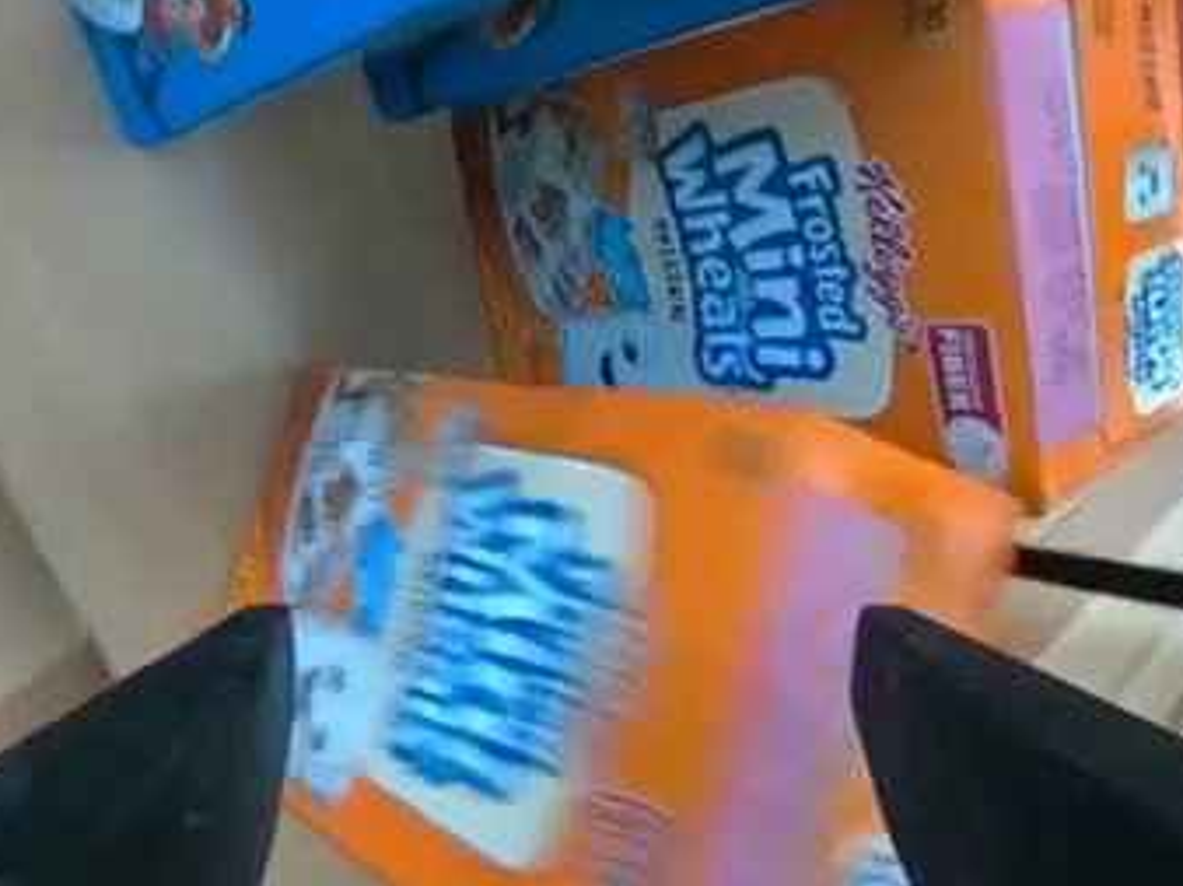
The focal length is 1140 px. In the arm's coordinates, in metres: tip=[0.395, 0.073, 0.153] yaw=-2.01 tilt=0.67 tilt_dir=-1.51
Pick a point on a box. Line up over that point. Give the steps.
Box: at (582, 698)
Going straight down, the gripper lands at: (179, 548)
Offset right in the image ≈ 0.020 m
Offset up in the image ≈ -0.012 m
Image right, in the arm's axes = (cos(yaw), sin(yaw)) = (cos(-2.01), sin(-2.01)) = (-0.425, -0.905)
Image up, in the arm's axes = (-sin(yaw), cos(yaw)) = (0.905, -0.425)
Move = offset right * image right + offset up * image up = 0.020 * (-0.425, -0.905) + (-0.012) * (0.905, -0.425) = (-0.019, -0.013) m
Target = tip + move = (0.395, 0.073) + (-0.019, -0.013) = (0.376, 0.060) m
Length of the move = sqrt((-0.019)^2 + (-0.013)^2) = 0.023 m
Lined up to begin with (within 0.02 m)? 0.023 >= 0.02, so no
